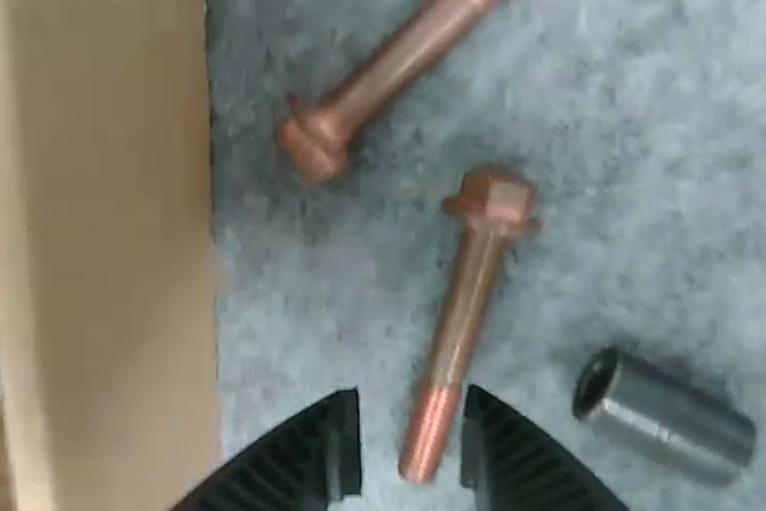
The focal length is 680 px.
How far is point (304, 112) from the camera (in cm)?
13.4
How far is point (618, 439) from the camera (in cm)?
14.7
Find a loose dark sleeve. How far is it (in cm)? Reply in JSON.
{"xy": [662, 416], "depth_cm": 14.2}
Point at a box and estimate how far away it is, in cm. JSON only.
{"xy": [108, 235], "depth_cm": 11.3}
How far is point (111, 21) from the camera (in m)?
0.108
